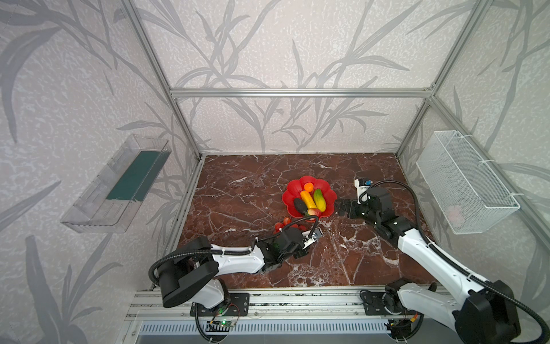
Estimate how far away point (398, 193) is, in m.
1.07
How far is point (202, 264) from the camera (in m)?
0.44
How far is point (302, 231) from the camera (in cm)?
78.0
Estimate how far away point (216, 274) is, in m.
0.45
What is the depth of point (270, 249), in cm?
66.5
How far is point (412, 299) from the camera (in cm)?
59.8
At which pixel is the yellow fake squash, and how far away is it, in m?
(310, 203), 0.980 m
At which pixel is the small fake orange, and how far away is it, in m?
(308, 187), 1.045 m
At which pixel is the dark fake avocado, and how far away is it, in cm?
(300, 206), 96.9 cm
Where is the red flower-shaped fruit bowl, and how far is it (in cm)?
(294, 187), 106.2 cm
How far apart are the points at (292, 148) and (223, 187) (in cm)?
45.8
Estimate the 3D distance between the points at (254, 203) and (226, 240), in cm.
21.3
